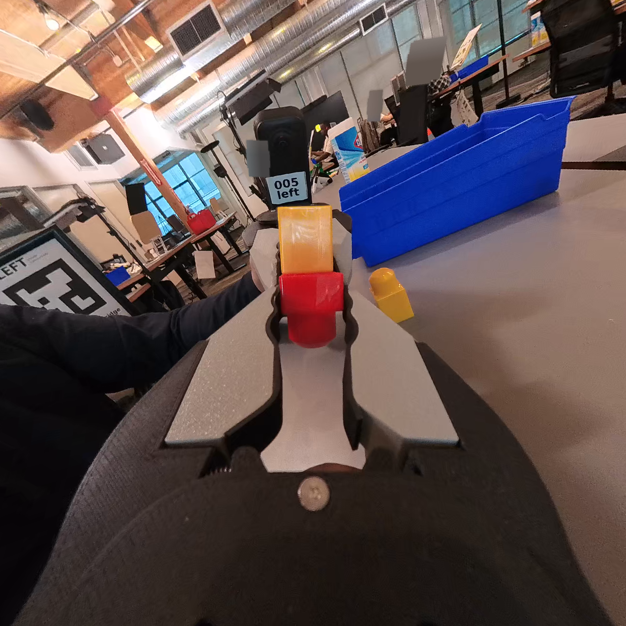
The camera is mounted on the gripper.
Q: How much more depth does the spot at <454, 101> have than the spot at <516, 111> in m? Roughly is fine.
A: about 3.2 m
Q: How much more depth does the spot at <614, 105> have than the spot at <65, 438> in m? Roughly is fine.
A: about 1.7 m
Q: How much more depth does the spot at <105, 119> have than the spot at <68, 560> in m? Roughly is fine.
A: about 4.0 m
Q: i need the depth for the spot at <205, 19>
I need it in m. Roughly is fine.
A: about 3.2 m
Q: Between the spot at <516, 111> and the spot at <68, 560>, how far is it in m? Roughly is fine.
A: about 0.6 m
